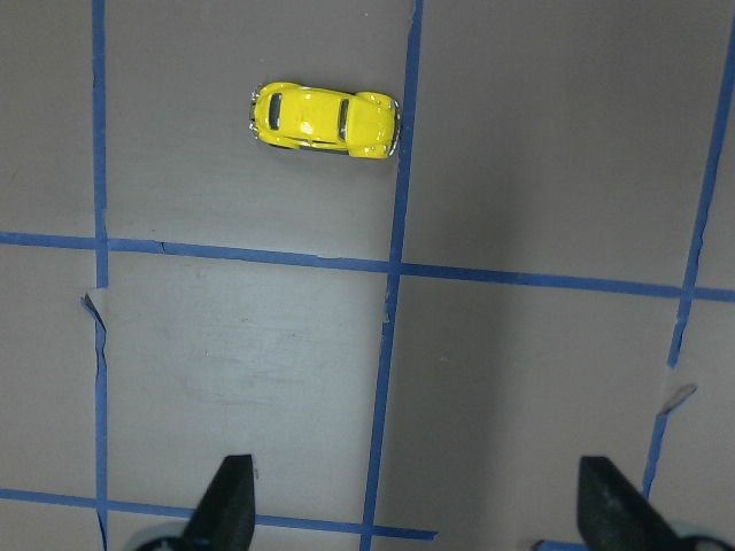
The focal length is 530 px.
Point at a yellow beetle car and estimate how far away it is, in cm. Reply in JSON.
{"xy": [292, 115], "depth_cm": 39.2}
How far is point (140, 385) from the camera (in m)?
0.458
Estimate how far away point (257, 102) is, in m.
0.398
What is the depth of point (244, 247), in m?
0.437
